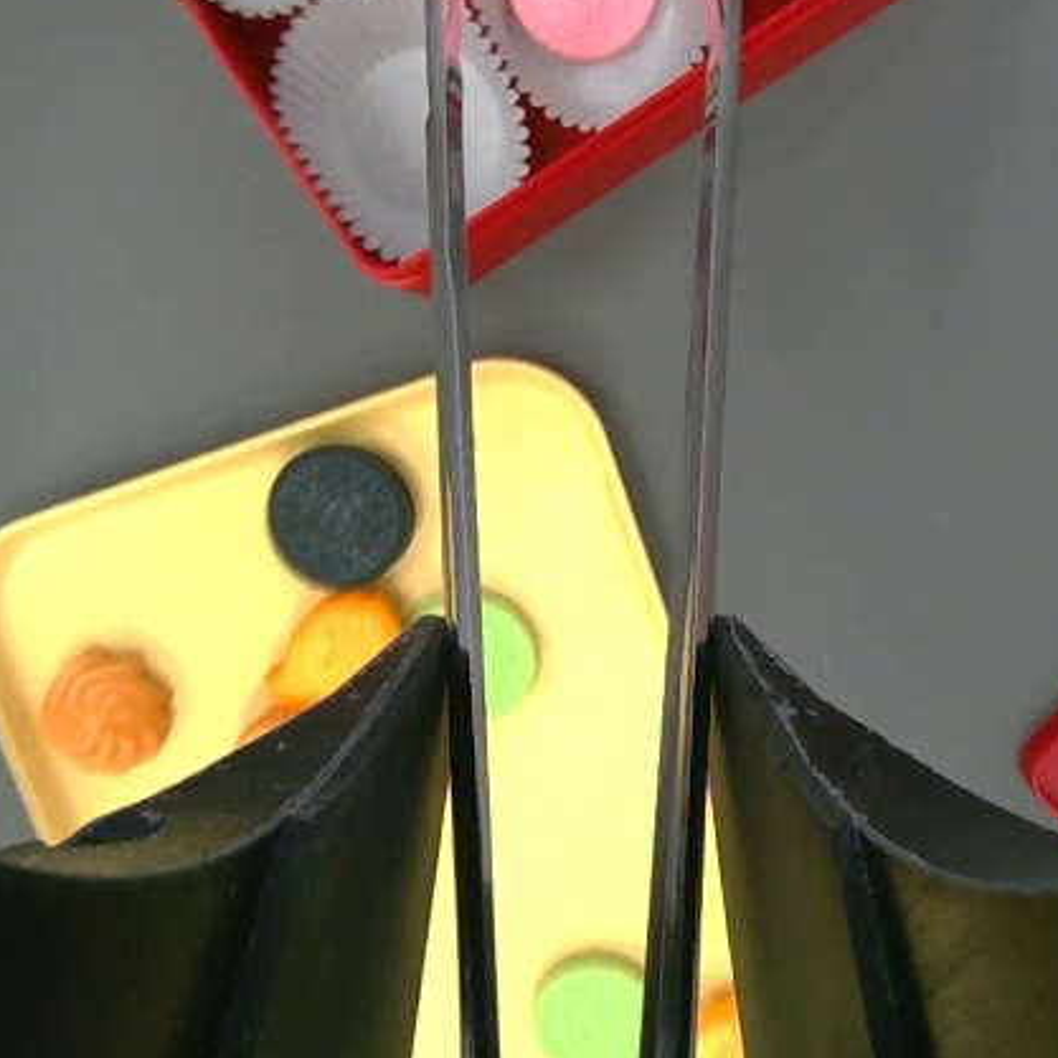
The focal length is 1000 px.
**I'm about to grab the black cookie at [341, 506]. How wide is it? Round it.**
Somewhere near 2 in.

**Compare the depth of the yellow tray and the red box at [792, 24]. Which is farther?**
My answer is the yellow tray.

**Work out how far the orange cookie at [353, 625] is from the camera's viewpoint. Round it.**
I'd say 12 in.

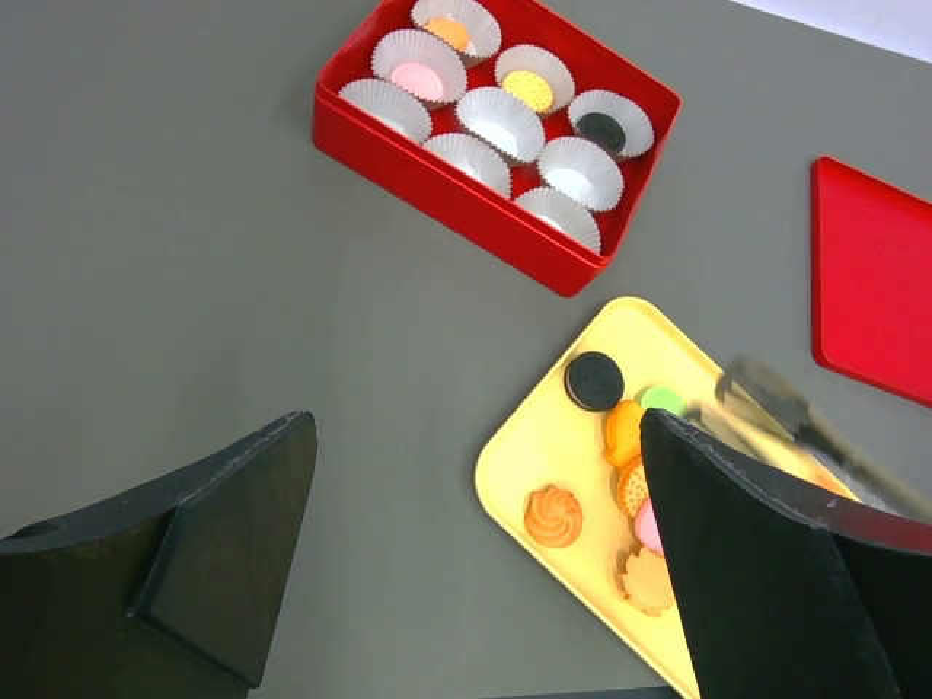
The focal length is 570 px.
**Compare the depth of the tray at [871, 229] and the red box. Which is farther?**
My answer is the tray.

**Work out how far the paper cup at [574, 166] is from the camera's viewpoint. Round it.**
I'd say 19 in.

